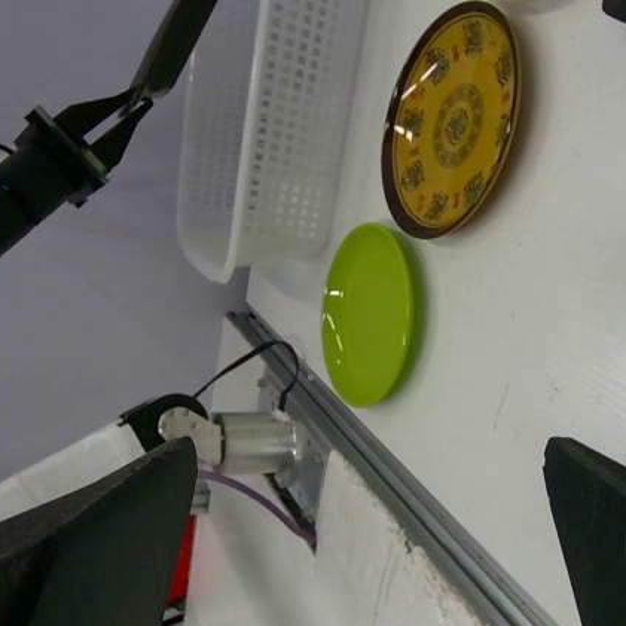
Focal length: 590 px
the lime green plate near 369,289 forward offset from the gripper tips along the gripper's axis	11.3 in
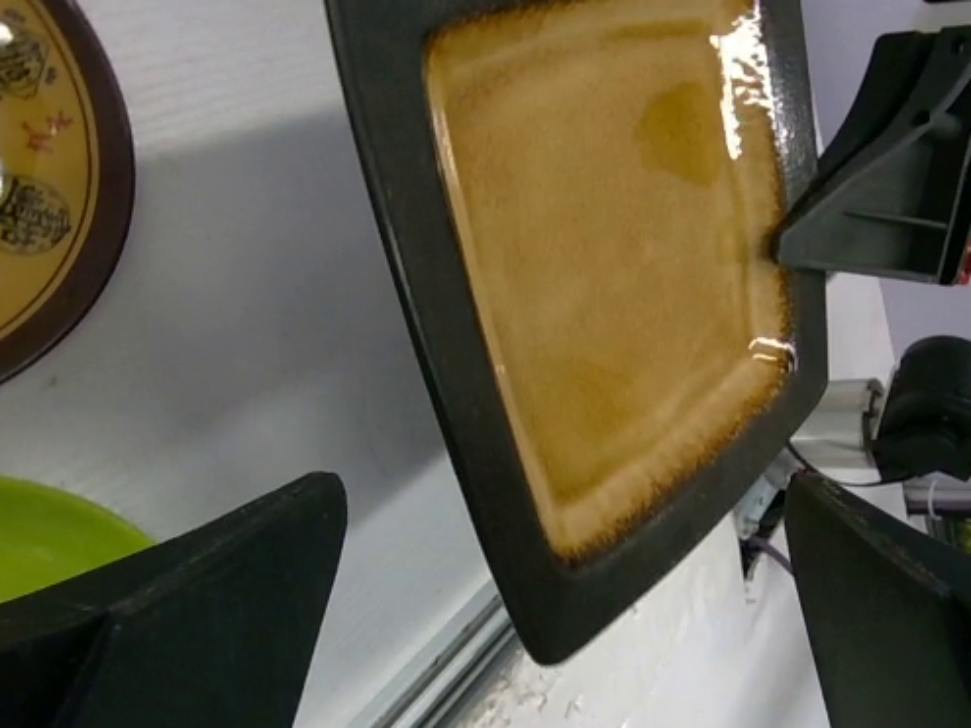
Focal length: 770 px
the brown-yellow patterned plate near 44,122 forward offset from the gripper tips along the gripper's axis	4.4 in
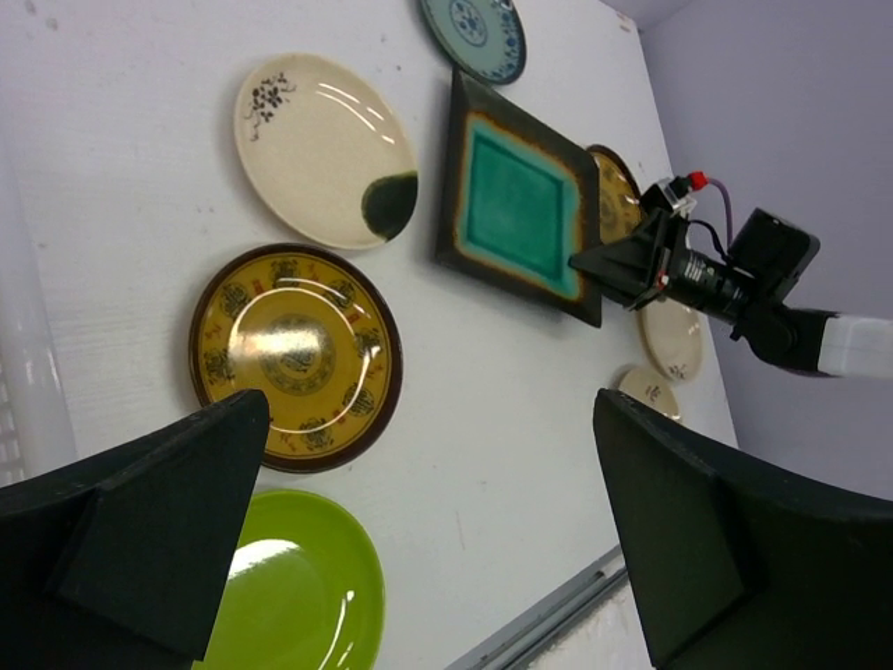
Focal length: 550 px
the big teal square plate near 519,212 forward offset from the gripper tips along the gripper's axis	14.0 in
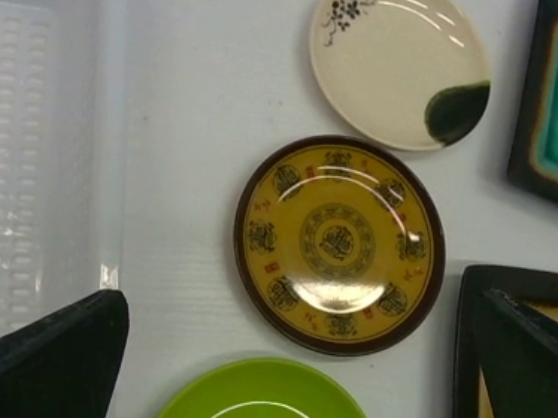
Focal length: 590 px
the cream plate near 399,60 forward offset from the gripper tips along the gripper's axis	12.1 in
